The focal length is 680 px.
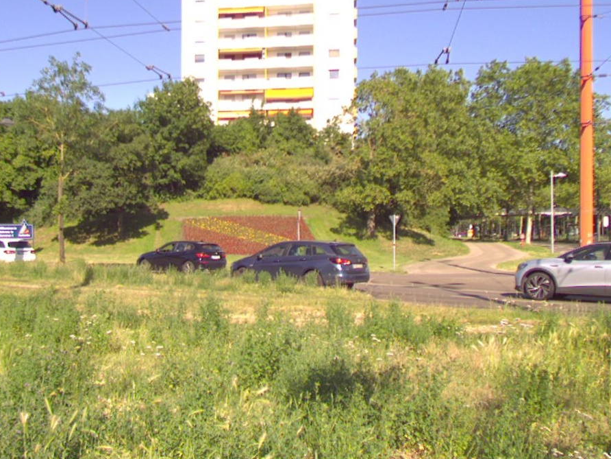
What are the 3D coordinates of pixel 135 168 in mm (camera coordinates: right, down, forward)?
(-11100, -3861, 43538)

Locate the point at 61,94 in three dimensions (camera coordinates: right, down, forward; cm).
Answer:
(-925, -499, 2493)

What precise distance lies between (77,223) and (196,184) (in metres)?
9.74

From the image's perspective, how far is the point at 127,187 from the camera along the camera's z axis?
42.6m

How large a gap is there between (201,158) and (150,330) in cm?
4477

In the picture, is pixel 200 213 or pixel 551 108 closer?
pixel 200 213

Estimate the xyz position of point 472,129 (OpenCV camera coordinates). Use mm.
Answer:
(17042, -10110, 73598)

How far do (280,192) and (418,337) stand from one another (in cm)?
4497

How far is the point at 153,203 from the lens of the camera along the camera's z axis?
46.3 metres

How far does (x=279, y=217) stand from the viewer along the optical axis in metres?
51.1

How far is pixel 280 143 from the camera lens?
63.9 meters

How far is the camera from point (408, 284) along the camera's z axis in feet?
82.7

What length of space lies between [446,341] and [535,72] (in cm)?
6931

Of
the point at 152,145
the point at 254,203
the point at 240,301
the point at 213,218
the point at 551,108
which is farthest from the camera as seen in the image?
the point at 551,108

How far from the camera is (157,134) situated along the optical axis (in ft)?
169

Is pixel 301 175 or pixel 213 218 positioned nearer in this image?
pixel 213 218

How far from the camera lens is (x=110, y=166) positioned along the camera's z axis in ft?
142

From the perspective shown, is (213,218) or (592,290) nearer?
(592,290)

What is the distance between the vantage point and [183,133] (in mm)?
53552

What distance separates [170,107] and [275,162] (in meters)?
9.99

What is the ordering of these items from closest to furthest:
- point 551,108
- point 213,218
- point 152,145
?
point 152,145, point 213,218, point 551,108

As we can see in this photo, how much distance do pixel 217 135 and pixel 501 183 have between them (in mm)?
31401

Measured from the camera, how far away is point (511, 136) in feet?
245
